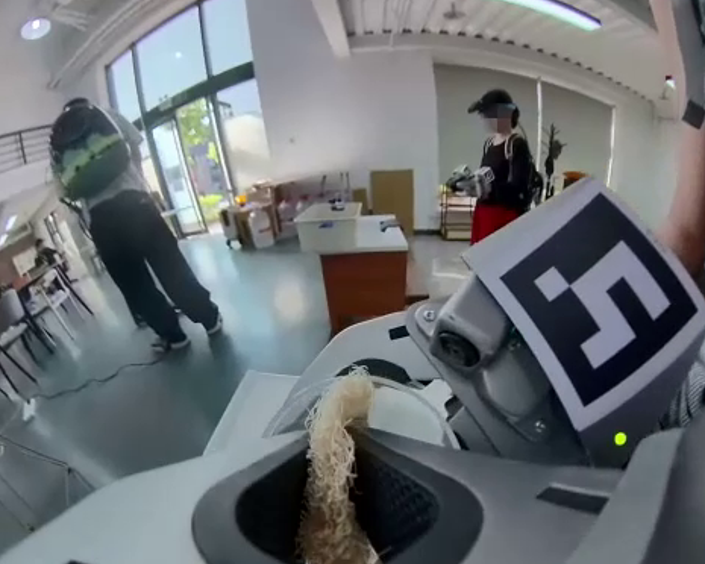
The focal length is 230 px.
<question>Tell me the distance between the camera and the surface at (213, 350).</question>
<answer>The depth of the surface at (213, 350) is 1.17 meters.</answer>
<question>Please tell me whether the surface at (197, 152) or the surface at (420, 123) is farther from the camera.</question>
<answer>As for the surface at (197, 152) and the surface at (420, 123), the farther away is the surface at (197, 152).</answer>
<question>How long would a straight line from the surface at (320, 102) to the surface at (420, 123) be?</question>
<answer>A string stretched from the surface at (320, 102) to the surface at (420, 123) would measure 1.41 meters.</answer>
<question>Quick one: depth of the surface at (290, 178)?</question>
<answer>The distance between the camera and the surface at (290, 178) comes out to 3.37 meters.</answer>
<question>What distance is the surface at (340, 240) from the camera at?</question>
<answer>From the viewpoint of this photo, the surface at (340, 240) is 0.96 meters away.</answer>
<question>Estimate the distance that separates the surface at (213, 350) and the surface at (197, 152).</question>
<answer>The real-world distance between the surface at (213, 350) and the surface at (197, 152) is approximately 4.16 meters.</answer>
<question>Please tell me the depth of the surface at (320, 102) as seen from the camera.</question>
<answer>In this image, the depth of the surface at (320, 102) is roughly 2.86 meters.</answer>
